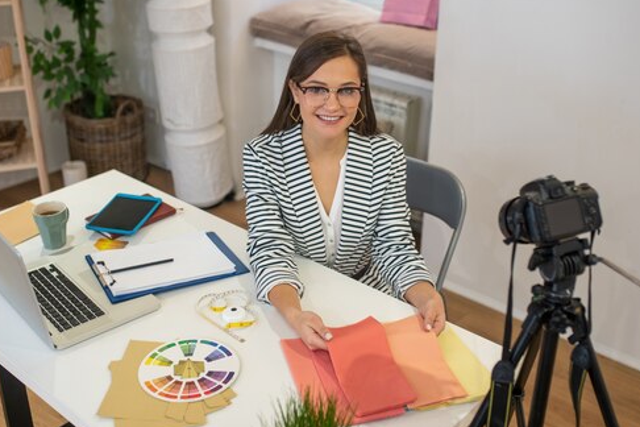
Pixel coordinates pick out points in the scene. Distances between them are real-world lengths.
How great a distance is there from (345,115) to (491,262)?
1.25 m

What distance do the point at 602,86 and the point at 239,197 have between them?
6.00ft

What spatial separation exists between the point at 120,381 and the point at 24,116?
2.53m

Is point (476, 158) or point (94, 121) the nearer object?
point (476, 158)

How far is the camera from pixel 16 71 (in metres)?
3.17

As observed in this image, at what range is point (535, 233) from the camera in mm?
1116

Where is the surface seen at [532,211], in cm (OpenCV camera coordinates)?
(30, 0, 111)

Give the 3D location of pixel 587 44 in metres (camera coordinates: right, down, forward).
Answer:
(0.77, -0.49, 2.24)

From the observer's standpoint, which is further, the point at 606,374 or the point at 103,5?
the point at 103,5

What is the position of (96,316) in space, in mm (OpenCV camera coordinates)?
(-455, 211, 1590)

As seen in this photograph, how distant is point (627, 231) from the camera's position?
239 centimetres

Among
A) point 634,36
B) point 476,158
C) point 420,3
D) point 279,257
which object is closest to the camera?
point 279,257

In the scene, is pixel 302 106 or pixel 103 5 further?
pixel 103 5

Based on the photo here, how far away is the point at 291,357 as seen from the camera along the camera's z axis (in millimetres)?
1484

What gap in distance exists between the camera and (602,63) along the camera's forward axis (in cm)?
224

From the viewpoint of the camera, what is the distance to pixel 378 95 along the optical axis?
10.0 feet

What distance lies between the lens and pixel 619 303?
252cm

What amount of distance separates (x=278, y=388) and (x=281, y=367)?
0.06 meters

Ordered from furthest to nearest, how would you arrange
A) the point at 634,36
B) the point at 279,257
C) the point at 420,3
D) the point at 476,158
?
the point at 420,3
the point at 476,158
the point at 634,36
the point at 279,257

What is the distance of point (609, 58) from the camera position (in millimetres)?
2222

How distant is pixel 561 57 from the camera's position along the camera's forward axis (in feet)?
7.60

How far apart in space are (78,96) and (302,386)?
101 inches

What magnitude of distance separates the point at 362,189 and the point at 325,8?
1727 mm
